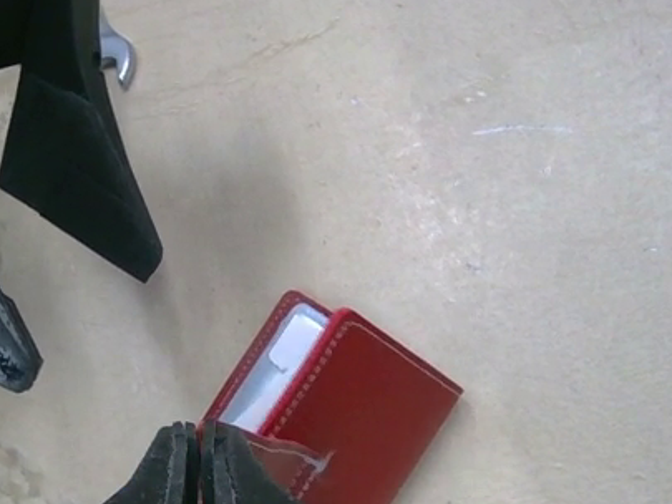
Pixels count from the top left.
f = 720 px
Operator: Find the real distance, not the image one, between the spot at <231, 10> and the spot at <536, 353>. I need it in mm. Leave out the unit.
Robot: 214
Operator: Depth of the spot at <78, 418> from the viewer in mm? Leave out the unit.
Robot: 312
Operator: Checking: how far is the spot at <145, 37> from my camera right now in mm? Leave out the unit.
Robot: 366
